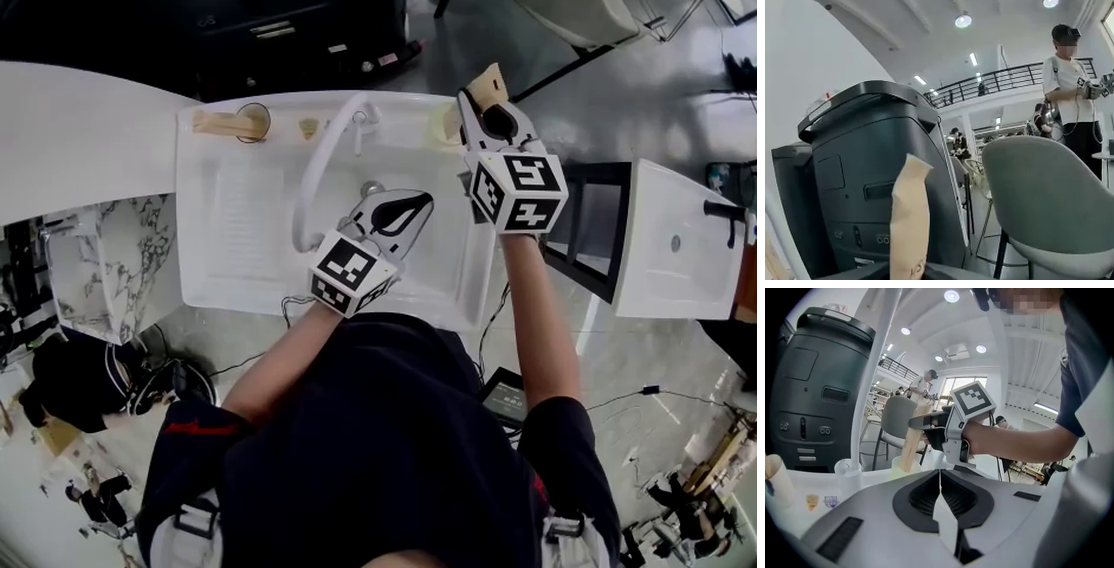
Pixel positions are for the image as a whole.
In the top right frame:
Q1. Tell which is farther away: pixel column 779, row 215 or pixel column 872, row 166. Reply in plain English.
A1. Given pixel column 779, row 215 and pixel column 872, row 166, the farther one from the lens is pixel column 872, row 166.

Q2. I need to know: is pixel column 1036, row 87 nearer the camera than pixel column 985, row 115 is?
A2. Yes.

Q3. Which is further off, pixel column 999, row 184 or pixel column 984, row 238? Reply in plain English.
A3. Between pixel column 999, row 184 and pixel column 984, row 238, the greater distance from the camera belongs to pixel column 984, row 238.

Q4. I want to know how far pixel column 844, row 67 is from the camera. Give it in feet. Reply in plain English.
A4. From the lens, pixel column 844, row 67 is about 6.0 ft away.

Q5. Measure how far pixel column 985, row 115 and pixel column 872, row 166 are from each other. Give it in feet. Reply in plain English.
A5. The distance of pixel column 985, row 115 from pixel column 872, row 166 is about 18.6 ft.

